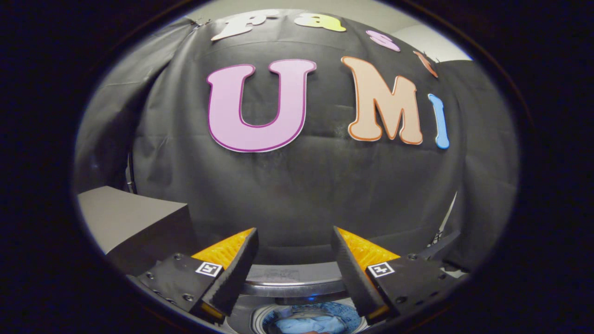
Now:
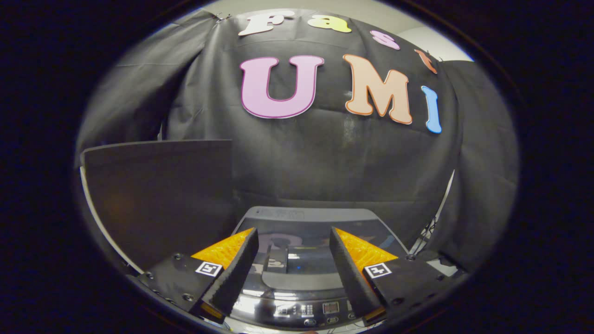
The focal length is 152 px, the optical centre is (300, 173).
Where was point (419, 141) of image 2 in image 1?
[428, 162]
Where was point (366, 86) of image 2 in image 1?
[373, 100]
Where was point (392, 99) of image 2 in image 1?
[403, 115]
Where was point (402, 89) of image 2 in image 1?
[411, 100]
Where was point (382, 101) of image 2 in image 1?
[392, 118]
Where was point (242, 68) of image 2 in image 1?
[209, 81]
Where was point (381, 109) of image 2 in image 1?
[391, 129]
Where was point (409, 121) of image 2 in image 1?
[420, 141]
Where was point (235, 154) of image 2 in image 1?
[208, 197]
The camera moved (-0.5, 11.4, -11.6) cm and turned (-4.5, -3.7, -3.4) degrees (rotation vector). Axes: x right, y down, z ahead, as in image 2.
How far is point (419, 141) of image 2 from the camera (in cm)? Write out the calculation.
In image 1: (428, 162)
Lens distortion: too large to triangulate
Depth by eye ≈ 50.8 cm
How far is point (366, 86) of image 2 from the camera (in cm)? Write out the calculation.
In image 1: (373, 100)
Lens distortion: too large to triangulate
Depth by eye ≈ 41.2 cm
